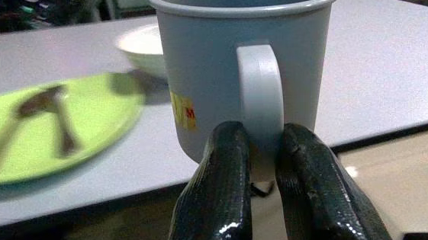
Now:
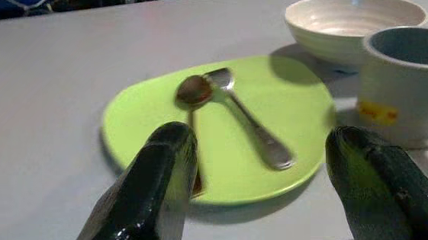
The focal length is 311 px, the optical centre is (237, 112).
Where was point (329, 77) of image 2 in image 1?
[159, 89]
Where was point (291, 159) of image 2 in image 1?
[78, 150]
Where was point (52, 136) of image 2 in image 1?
out of view
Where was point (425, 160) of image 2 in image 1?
hidden
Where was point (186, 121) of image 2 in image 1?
[9, 127]
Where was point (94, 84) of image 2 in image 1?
out of view
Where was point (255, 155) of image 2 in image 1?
[50, 150]
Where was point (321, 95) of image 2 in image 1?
[134, 102]
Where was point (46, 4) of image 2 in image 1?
out of view
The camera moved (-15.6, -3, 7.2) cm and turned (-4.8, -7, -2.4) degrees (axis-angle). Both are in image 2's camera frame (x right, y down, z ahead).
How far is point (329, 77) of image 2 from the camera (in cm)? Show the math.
Match in image 1: (159, 89)
Lens distortion: small
With the camera's turn undone = (159, 89) rotated by (4.8, 7, 2.4) degrees = (199, 61)
Disparity in x = 199 - 329 = -130 px
Pixels from centre = 199 - 237 = -38 px
Depth = (focal length · move right - pixels from centre · move ahead) / disparity = (311 · (-15.6) - (-38) · 7.2) / (-130) = (-4851.6 - (-273.6)) / (-130) = -4578 / (-130) = 35.2 cm
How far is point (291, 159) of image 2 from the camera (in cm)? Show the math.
Match in image 1: (78, 150)
Lens distortion: small
With the camera's turn undone = (78, 150) rotated by (4.8, 7, 2.4) degrees = (123, 117)
Disparity in x = 123 - 291 = -168 px
Pixels from centre = 123 - 237 = -114 px
Depth = (focal length · move right - pixels from centre · move ahead) / disparity = (311 · (-15.6) - (-114) · 7.2) / (-168) = (-4851.6 - (-820.8)) / (-168) = -4030.8 / (-168) = 24.0 cm
